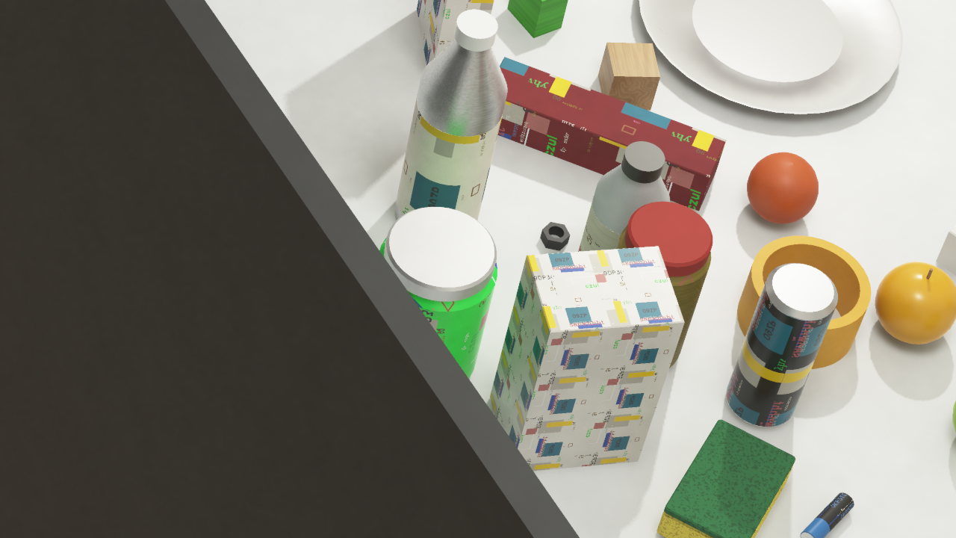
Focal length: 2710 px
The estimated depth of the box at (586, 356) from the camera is 1.86 metres.
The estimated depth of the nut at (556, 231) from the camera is 2.11 metres.
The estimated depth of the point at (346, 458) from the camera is 1.43 metres.
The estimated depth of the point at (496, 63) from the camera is 1.98 metres.
